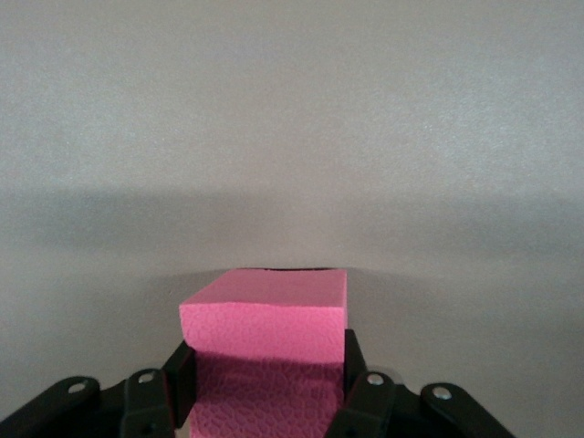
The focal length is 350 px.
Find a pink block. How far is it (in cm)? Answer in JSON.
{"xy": [265, 328], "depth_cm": 12.4}
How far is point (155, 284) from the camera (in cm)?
19.0
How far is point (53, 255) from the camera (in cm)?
18.9
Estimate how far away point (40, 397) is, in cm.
10.2
